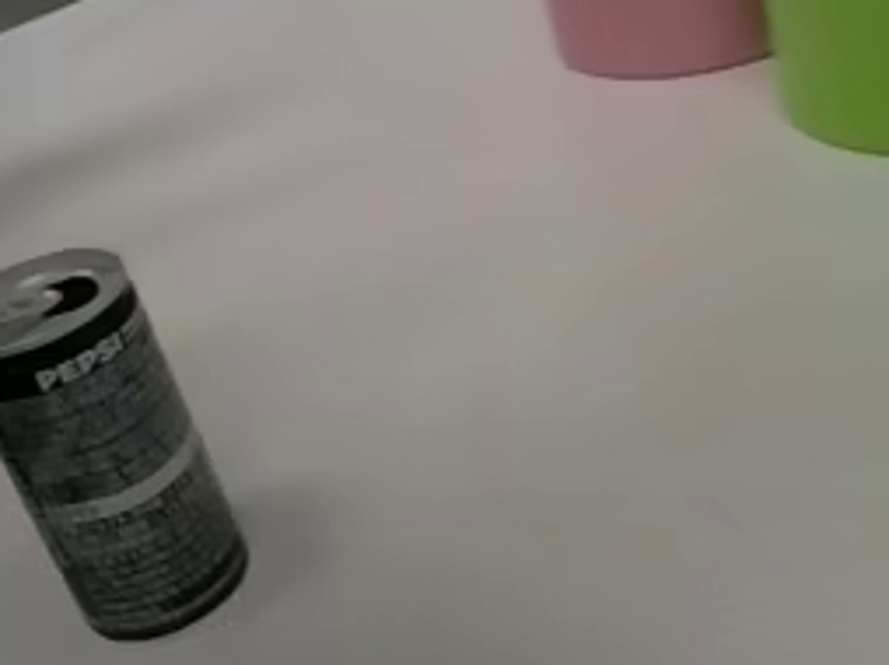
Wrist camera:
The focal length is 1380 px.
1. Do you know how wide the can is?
0.049 m.
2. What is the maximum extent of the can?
0.112 m.
